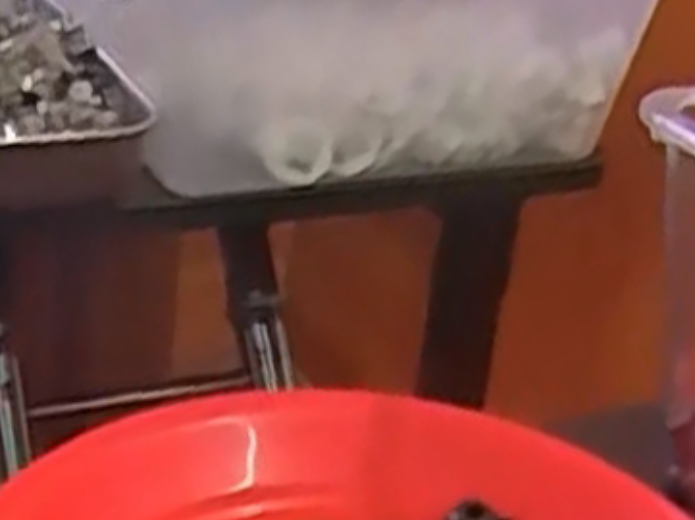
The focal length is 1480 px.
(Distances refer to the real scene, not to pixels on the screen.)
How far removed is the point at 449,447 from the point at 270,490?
5.9cm

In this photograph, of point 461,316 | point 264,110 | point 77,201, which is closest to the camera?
point 77,201

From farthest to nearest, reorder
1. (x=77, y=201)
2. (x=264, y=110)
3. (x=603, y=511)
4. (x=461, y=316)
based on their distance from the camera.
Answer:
1. (x=461, y=316)
2. (x=264, y=110)
3. (x=77, y=201)
4. (x=603, y=511)

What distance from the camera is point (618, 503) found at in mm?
451

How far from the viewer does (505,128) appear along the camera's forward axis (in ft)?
2.511

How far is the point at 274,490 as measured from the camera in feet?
1.548

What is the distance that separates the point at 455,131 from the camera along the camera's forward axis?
2.458 feet

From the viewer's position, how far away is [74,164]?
24.96 inches

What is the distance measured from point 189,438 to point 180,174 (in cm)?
25.3

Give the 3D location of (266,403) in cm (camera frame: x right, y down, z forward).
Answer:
(-2.6, 4.6, 48.2)

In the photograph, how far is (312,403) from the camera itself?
487mm

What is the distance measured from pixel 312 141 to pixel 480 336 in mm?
200

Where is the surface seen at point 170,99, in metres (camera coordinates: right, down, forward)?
(-0.090, -0.082, 0.749)

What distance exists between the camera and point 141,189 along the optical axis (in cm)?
68.1

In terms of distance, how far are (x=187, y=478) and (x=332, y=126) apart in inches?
11.33

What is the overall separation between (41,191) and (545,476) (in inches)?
10.53

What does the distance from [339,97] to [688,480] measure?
296 millimetres

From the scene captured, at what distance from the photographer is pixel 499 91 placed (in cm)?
76.3

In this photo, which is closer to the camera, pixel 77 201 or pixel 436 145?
pixel 77 201

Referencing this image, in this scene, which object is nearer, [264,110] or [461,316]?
[264,110]

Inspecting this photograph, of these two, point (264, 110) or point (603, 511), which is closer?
point (603, 511)

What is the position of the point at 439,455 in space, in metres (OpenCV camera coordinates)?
(0.030, 0.063, 0.480)

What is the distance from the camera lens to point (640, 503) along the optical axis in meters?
0.449
